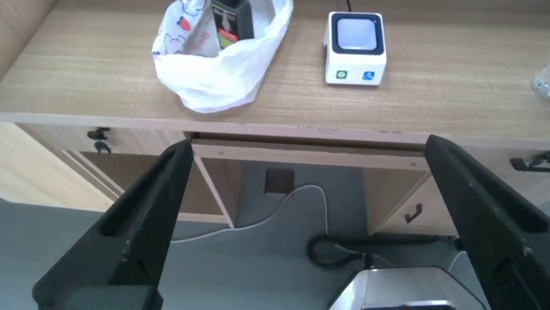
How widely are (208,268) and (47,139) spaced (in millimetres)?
663

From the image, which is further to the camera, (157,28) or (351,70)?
(157,28)

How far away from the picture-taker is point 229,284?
3.353ft

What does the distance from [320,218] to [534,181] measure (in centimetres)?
66.4

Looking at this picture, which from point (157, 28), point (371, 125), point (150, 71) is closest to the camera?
point (371, 125)

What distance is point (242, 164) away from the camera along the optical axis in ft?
4.03

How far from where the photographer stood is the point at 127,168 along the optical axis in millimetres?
862

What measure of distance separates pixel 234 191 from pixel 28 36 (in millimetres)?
687

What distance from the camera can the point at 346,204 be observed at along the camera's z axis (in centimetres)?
117.1

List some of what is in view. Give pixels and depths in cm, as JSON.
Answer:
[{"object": "bag", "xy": [216, 65], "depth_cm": 42.4}, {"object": "scanner", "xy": [356, 46], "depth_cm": 49.2}]

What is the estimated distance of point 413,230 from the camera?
103.1 centimetres

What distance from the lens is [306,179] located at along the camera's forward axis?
122.4 cm

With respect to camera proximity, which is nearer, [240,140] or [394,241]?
[240,140]

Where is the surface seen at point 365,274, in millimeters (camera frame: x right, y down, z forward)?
(254, 338, 831)

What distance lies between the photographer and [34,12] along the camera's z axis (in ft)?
2.00

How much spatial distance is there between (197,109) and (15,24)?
43.3cm

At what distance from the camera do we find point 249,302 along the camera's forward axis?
99.4 cm

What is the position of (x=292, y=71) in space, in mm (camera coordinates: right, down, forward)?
(32, -150, 545)
